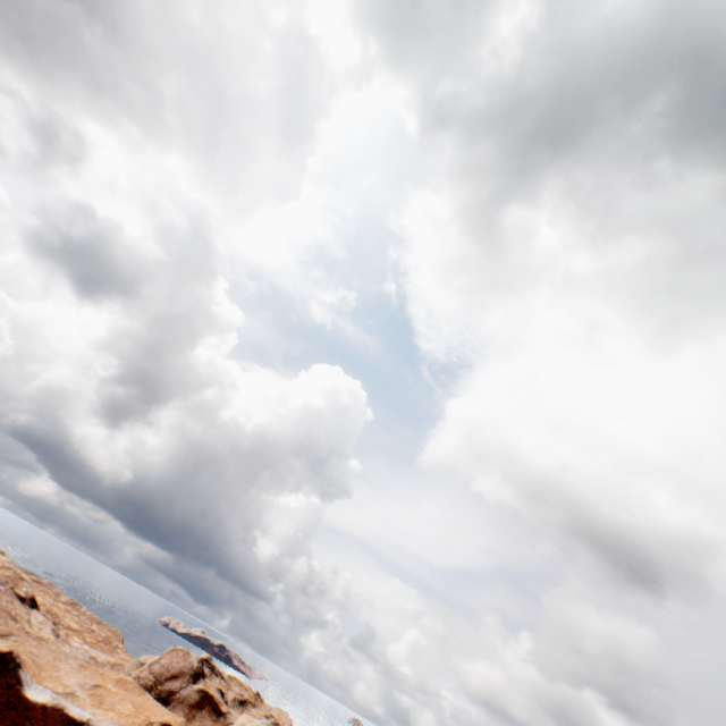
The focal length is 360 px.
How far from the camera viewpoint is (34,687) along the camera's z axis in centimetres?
1978

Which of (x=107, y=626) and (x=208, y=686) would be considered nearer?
(x=208, y=686)

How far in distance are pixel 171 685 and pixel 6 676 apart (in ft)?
84.2

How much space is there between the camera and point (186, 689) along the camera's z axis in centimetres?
3784

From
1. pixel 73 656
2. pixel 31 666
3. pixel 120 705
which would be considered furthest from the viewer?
pixel 73 656

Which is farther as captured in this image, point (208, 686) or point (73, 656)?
point (208, 686)

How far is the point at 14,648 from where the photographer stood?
1980cm

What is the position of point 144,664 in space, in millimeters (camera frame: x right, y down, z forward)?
(-24495, 33784, 40719)

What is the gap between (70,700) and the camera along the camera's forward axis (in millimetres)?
21609

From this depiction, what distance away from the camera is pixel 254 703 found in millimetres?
52219

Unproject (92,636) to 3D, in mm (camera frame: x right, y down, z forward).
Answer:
(-33795, 34220, 45344)

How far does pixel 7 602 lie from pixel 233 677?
1582 inches

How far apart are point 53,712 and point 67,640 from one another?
15.9 metres

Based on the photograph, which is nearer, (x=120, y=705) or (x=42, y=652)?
(x=120, y=705)

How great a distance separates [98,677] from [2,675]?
29.4 feet

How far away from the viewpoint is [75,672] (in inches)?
1006

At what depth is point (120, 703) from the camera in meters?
24.2

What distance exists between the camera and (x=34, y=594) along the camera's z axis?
31.3m

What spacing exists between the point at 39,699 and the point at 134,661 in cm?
2862

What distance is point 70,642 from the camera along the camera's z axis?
31.3 meters

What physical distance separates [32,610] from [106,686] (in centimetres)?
1090

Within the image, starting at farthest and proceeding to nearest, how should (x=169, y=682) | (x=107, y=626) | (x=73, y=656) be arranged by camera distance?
(x=107, y=626) → (x=169, y=682) → (x=73, y=656)

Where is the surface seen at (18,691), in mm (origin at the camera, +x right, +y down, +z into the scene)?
(-18154, 17316, 19141)
